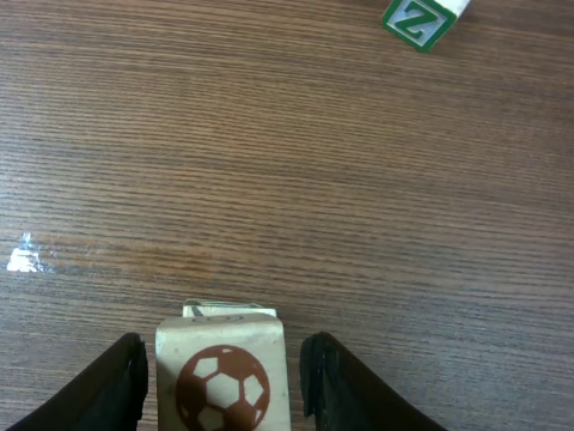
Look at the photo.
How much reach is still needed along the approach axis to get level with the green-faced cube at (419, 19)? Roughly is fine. The green-faced cube at (419, 19) is 14 centimeters ahead.
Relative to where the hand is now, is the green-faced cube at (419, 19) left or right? Right, that's it.
